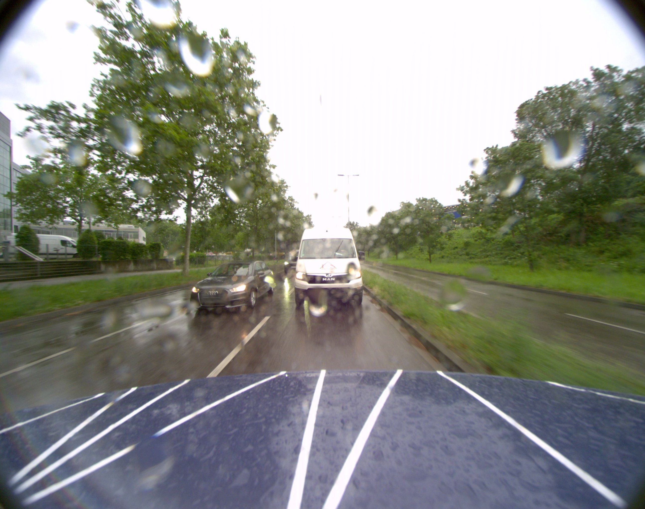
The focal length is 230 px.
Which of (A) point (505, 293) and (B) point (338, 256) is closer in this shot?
(B) point (338, 256)

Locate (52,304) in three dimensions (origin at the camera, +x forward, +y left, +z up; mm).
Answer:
(7157, 8564, -1486)

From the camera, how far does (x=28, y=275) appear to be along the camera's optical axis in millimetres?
14061

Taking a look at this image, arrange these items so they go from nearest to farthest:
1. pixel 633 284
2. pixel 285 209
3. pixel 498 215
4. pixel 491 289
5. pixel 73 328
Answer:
pixel 73 328 < pixel 633 284 < pixel 491 289 < pixel 498 215 < pixel 285 209

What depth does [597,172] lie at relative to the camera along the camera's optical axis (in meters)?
15.8

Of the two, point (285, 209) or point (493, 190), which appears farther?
point (285, 209)

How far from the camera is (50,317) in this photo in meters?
6.21

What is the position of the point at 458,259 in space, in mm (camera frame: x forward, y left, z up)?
(29365, -17435, -379)

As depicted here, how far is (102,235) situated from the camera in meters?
21.9

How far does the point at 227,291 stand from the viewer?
20.0 ft

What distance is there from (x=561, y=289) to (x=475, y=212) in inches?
455

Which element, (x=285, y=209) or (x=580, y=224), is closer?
(x=580, y=224)

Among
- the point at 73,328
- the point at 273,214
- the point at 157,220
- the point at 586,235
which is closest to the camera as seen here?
the point at 73,328

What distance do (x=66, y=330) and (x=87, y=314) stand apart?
188cm

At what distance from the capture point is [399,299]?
592 cm

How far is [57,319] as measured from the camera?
20.7 ft

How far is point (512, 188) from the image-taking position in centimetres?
1378

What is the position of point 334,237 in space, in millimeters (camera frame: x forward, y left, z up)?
(8315, -392, 713)

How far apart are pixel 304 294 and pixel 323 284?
57 centimetres

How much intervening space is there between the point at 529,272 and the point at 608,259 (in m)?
4.47

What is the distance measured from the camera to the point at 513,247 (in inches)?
943

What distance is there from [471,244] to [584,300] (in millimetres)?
25850

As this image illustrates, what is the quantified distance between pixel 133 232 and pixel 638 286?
10041cm
